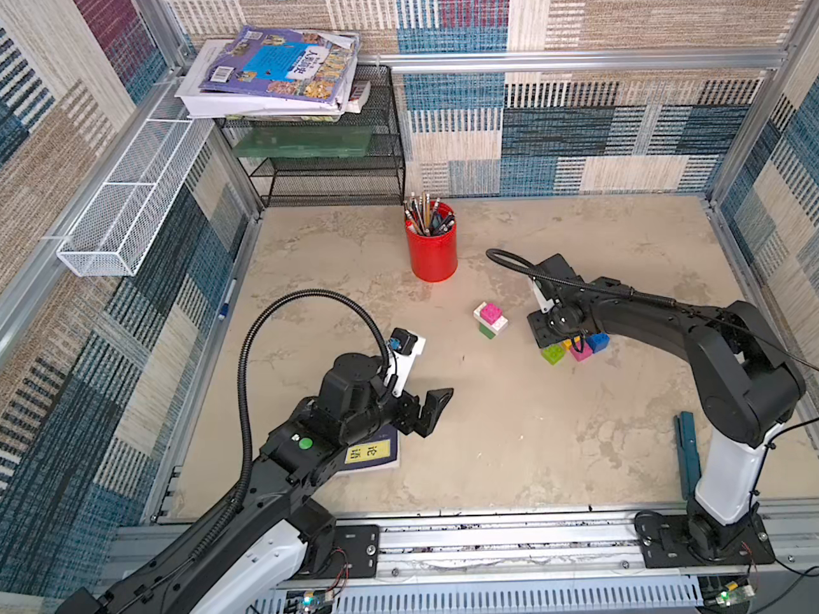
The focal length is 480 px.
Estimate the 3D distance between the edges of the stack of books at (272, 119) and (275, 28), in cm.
20.0
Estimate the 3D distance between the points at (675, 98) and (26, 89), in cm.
112.7
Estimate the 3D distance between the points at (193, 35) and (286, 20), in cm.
18.9
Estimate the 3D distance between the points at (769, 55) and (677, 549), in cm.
92.0
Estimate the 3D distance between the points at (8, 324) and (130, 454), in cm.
35.2
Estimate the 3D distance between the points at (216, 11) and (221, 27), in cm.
3.1
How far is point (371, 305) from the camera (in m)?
1.043
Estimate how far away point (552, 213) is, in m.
1.220
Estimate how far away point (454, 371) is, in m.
0.958
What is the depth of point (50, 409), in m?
0.657
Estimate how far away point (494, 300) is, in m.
1.051
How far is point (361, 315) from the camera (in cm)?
66.4
